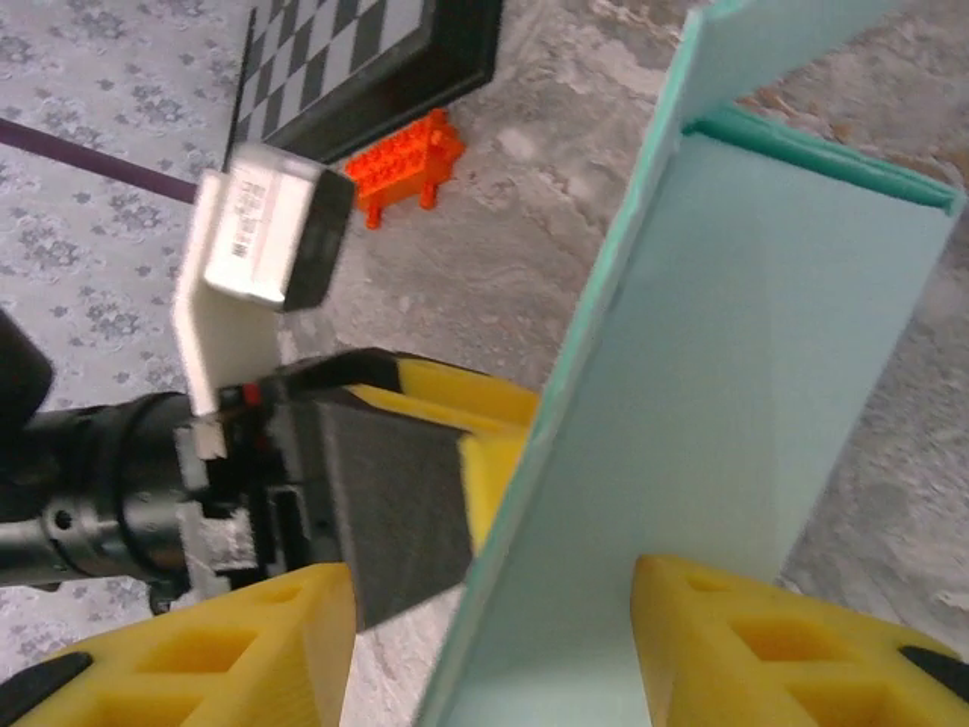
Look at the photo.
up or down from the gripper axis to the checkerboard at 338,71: up
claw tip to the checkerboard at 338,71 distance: 0.383 m
